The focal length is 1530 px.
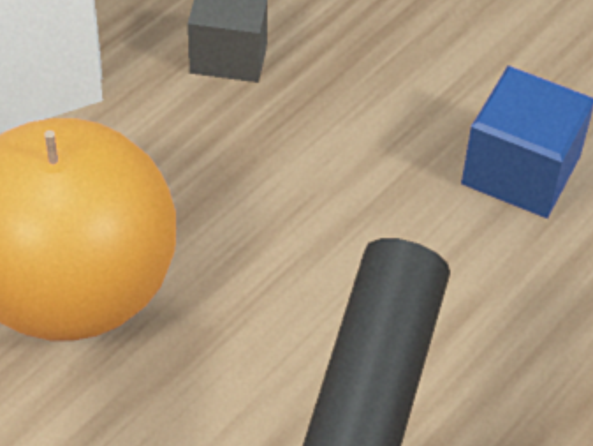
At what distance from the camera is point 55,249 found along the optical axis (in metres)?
0.392

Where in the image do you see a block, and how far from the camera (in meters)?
(527,141), 0.446 meters

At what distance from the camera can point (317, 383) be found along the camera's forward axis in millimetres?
426

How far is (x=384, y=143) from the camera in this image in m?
0.483

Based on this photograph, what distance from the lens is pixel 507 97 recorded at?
1.500 feet

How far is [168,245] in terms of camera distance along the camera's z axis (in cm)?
41.4

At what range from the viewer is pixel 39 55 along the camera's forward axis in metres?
0.464
